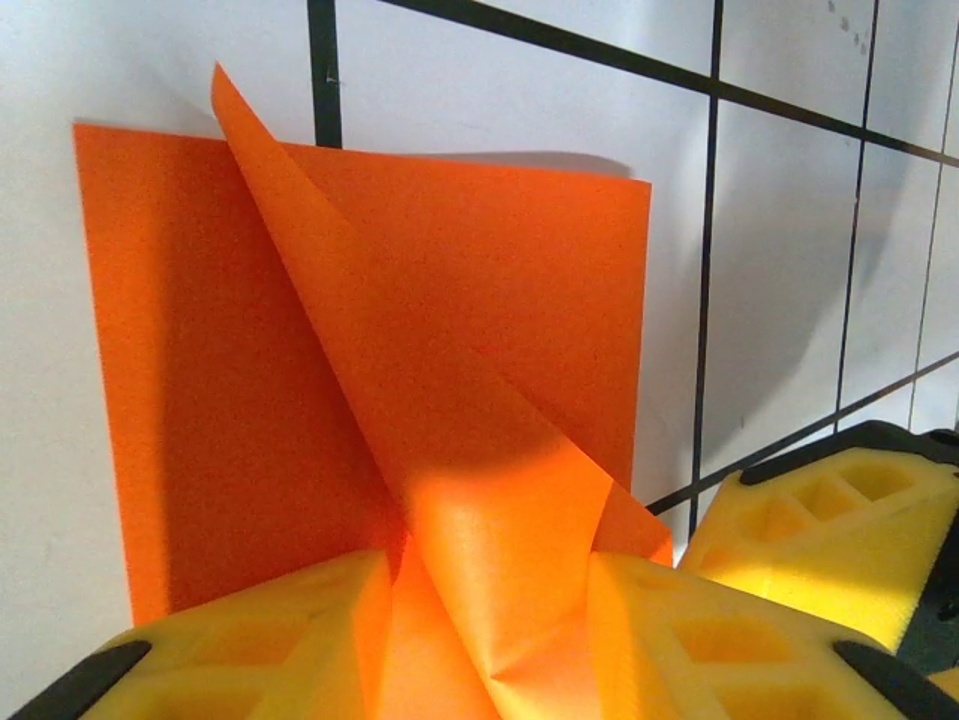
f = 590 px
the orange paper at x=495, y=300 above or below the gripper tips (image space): above
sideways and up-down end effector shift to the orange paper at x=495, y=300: 0.1 in right, then 1.4 in up
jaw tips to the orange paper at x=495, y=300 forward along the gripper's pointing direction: 1.1 in
